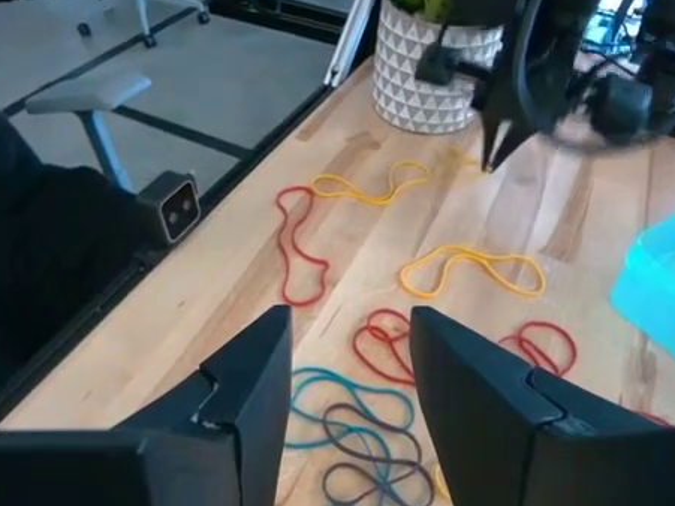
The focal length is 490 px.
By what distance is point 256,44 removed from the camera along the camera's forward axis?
258.3 cm

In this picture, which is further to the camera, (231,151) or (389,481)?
(231,151)

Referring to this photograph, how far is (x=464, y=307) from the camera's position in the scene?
0.40m

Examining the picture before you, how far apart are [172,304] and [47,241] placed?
0.34 metres

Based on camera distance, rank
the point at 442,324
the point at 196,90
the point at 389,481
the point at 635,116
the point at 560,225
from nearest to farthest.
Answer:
the point at 442,324 → the point at 389,481 → the point at 635,116 → the point at 560,225 → the point at 196,90

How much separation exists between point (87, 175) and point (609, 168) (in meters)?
0.69

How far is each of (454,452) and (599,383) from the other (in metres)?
0.33

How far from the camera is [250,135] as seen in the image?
1.99m

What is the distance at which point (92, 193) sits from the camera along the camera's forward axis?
68.0 centimetres

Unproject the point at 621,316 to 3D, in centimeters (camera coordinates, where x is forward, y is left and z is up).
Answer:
(40.2, -22.9, -5.1)

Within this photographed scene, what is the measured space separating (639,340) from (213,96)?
212.5 cm

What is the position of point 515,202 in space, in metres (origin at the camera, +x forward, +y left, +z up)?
(0.491, -0.176, 0.050)

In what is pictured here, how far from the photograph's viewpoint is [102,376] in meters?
0.33

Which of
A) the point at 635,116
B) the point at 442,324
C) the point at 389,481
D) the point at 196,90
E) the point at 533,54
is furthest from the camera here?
the point at 196,90

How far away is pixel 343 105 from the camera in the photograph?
0.60 m

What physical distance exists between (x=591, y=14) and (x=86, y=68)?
2.50 m

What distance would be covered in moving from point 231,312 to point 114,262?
1.002 feet

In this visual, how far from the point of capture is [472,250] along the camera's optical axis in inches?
17.38

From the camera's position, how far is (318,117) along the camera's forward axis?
0.57 metres

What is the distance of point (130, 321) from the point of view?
0.36 m

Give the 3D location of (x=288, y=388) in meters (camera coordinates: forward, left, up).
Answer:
(0.094, 0.010, -0.026)

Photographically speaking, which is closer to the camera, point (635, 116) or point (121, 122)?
point (635, 116)

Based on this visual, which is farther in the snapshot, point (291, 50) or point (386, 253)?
point (291, 50)
